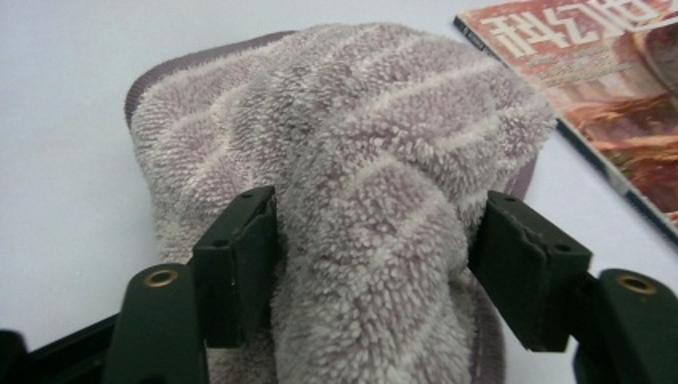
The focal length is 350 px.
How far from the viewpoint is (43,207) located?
135mm

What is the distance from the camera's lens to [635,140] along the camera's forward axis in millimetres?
169

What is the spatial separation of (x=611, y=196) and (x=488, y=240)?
0.11 metres

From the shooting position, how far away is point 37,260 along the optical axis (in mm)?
122

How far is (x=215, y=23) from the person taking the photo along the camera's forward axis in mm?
217

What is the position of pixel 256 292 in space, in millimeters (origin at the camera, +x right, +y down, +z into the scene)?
(-18, 22, 77)

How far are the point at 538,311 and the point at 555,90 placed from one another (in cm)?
16.9

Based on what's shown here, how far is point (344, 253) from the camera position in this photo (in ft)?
0.22

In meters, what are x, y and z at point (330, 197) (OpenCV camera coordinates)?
(-0.002, 0.001, 0.074)

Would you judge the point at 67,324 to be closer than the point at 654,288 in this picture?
No

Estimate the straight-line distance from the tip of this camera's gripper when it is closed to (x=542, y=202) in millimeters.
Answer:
86

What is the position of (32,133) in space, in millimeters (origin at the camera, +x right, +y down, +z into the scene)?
(-139, -27, 156)

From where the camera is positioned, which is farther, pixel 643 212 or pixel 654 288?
pixel 643 212

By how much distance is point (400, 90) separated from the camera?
0.291 feet

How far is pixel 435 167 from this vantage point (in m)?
0.08

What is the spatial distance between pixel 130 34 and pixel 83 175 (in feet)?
0.35

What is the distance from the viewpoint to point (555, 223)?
0.468 feet

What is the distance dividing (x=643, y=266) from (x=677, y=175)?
57 millimetres

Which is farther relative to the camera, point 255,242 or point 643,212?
point 643,212

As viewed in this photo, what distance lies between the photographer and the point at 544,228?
75mm

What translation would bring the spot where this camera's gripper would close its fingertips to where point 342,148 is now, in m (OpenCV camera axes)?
(-0.009, -0.017, -0.036)

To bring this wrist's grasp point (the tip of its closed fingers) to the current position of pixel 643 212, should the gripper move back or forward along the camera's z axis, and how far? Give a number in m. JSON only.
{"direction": "forward", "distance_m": 0.035}

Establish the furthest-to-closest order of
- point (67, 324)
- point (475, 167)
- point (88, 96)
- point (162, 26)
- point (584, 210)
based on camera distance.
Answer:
point (162, 26), point (88, 96), point (584, 210), point (67, 324), point (475, 167)

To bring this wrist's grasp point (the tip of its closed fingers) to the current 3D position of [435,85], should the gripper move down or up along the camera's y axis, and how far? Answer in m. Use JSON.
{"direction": "up", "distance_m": 0.036}

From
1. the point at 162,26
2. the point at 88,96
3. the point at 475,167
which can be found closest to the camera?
the point at 475,167

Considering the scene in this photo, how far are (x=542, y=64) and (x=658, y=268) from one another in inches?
5.07

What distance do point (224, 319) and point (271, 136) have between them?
5.2 cm
